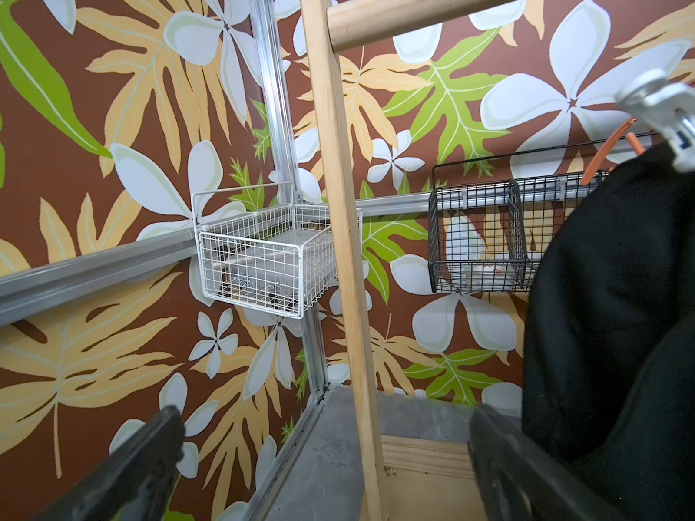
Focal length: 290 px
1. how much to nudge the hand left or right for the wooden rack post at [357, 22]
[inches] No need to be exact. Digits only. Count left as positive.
-1
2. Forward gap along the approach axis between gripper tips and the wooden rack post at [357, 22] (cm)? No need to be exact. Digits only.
21
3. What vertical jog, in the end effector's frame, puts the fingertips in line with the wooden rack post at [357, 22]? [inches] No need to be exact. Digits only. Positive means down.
-5
